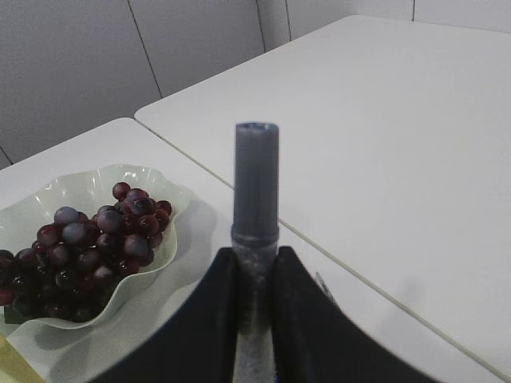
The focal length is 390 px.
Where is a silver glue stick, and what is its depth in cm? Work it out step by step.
Pixel: (255, 216)
Opposite edges: (234, 252), (277, 252)
Size in the image = 277 − 234 = 43 px
Physical size ≈ 1.2 cm
Distance from the camera = focal length × physical size / size in the image = 390 × 1.2 / 43 = 10.9 cm
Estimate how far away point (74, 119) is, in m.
0.999
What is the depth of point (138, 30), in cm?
103.3
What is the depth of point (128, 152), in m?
0.604
